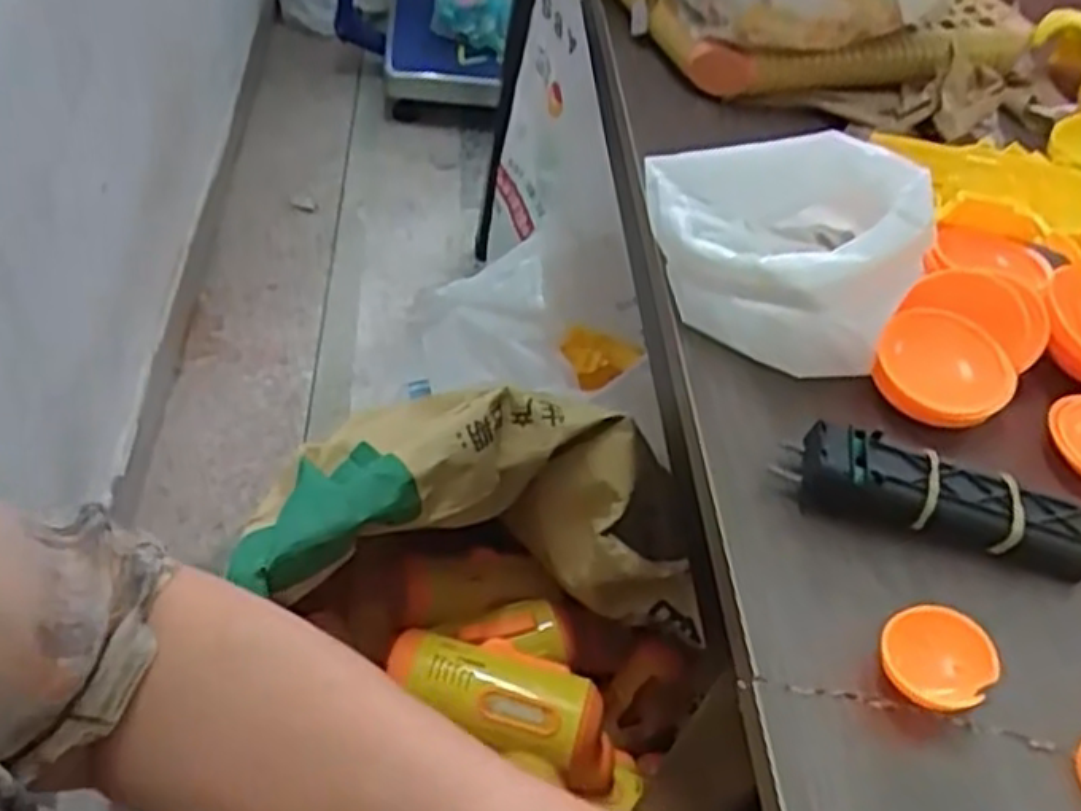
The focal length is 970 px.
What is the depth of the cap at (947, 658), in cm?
33.7
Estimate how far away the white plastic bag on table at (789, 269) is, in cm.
44.9
